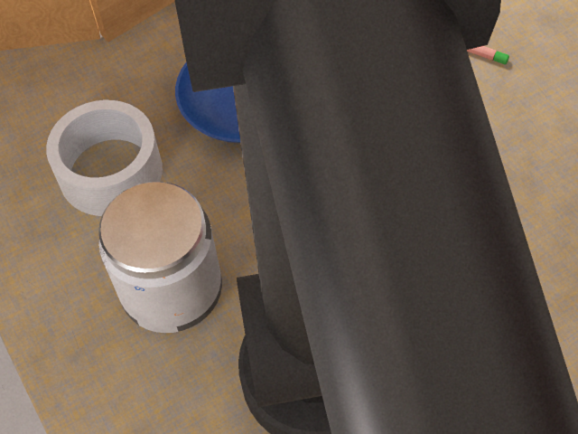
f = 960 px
i need the depth for the jar at 161,256
[centimetres] Format: JSON
Answer:
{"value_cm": 73.9}
is the point at 195,93 behind the point at 282,289 depth-wise
Format: JSON
Answer:
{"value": true}
Which one is deeper in the image, the point at 222,278 or the point at 177,46? Format: JSON
Answer:
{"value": "point at 177,46"}
For the point at 318,21 and the point at 546,285, which is farther from the camera? Format: JSON
Answer:
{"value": "point at 546,285"}
The point at 175,97 — depth in centimetres? Format: JSON
Answer:
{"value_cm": 92.4}
